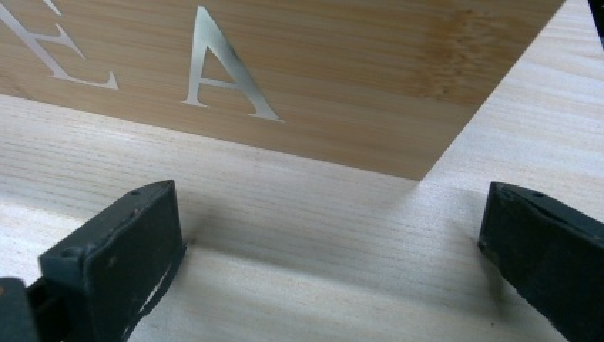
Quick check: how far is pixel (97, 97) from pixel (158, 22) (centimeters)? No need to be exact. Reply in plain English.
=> They're about 5 cm apart.
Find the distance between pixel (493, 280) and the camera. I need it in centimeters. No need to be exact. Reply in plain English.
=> Pixel (493, 280) sits about 9 cm away.
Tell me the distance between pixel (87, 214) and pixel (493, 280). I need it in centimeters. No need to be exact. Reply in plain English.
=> Close to 13 cm.
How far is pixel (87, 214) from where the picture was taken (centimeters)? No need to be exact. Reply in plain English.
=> Estimated at 10 cm.
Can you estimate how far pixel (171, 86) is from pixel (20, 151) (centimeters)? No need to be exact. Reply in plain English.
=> It's about 7 cm.
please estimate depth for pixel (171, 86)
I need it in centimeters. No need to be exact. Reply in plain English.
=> Its depth is about 9 cm.
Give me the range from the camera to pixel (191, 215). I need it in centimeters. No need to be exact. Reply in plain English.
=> The depth is 10 cm.
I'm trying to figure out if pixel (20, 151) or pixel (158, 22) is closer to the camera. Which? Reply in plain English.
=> Pixel (158, 22).
